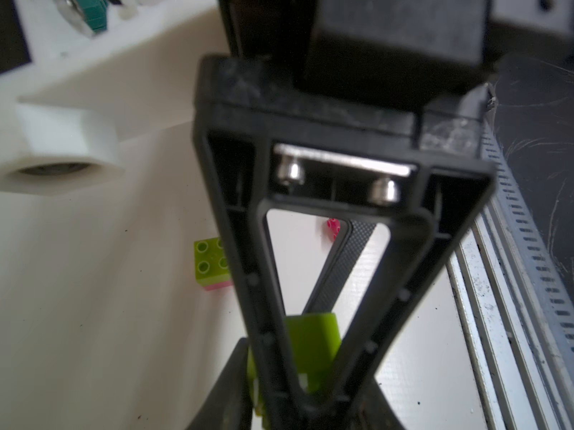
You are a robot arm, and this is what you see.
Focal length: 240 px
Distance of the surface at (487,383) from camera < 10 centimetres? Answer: no
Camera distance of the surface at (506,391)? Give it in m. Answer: 0.205 metres
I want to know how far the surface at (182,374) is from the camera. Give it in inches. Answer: 7.7 inches
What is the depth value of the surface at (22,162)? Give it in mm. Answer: 71 millimetres
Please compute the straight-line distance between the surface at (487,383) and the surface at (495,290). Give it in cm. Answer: 8.8 centimetres
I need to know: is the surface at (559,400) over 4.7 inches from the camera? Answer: yes
